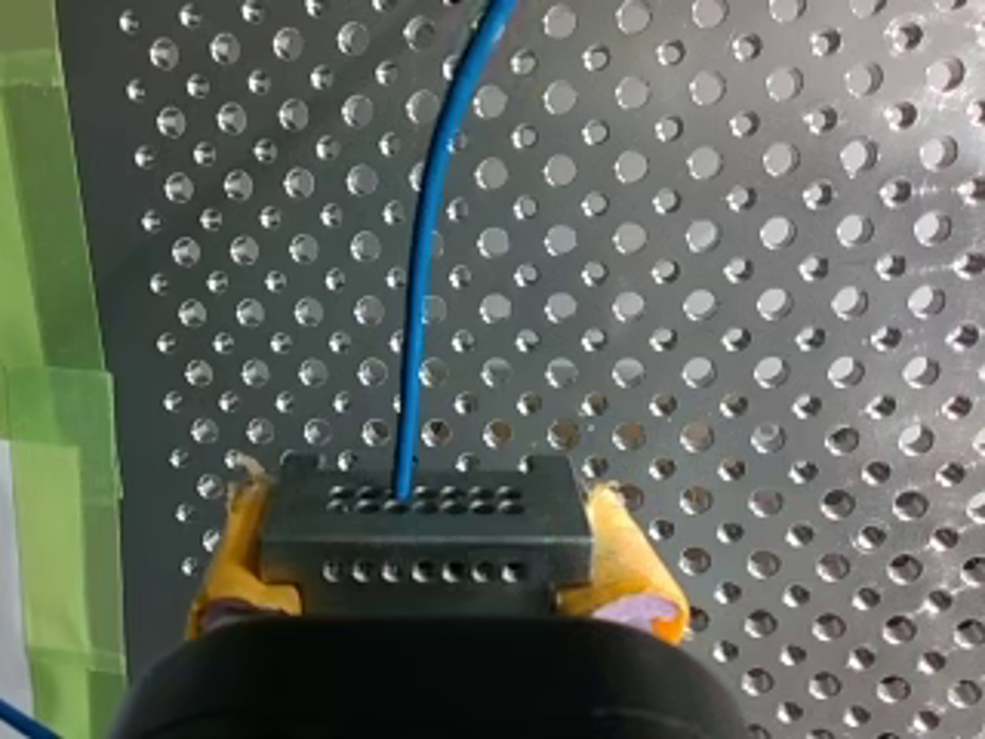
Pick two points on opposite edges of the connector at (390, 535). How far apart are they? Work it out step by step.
True size: about 4.0 cm
Opposite edges: (263, 535), (589, 535)
Size in pixels = 589 - 263 = 326 px
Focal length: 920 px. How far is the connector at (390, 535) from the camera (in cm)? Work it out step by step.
Distance from the camera = focal length * true size / size in pixels = 920 * 4.0 / 326 = 11.3 cm
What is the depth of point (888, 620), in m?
0.284
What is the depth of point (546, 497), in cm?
12.2
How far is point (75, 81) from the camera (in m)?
0.294
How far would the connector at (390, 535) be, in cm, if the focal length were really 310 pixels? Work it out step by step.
Distance from the camera = focal length * true size / size in pixels = 310 * 4.0 / 326 = 3.8 cm
